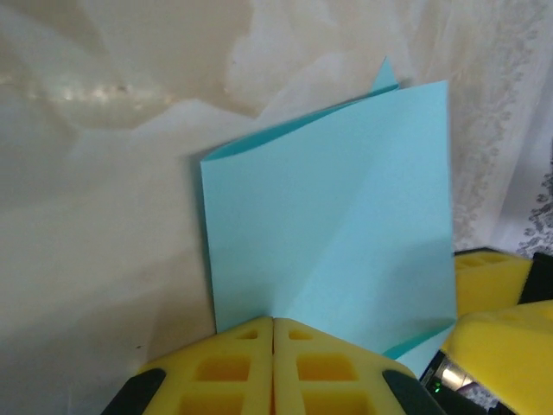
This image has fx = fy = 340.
Operator: The gripper should point straight at the paper @ (327, 202). How far must it move in each in-plane direction? Tell me briefly.
Robot: Move the gripper 0.6 inches right and 1.3 inches up.
Operator: How far must the jaws travel forward to reach the level of the paper @ (327, 202)? Tell me briefly.
Robot: 0.6 inches along the approach axis.
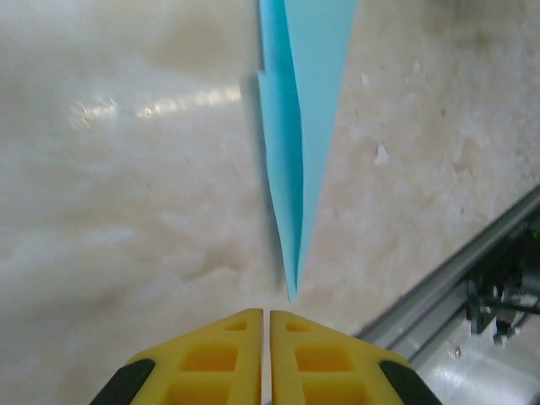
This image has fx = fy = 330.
Operator: The gripper should point straight at the paper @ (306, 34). How far must it move in each in-plane direction? Tell me briefly.
Robot: Move the gripper 0.6 inches right and 3.0 inches up.
Operator: How far must the jaws travel forward to reach the level of the paper? Tell me briefly.
Robot: 3.4 inches along the approach axis.
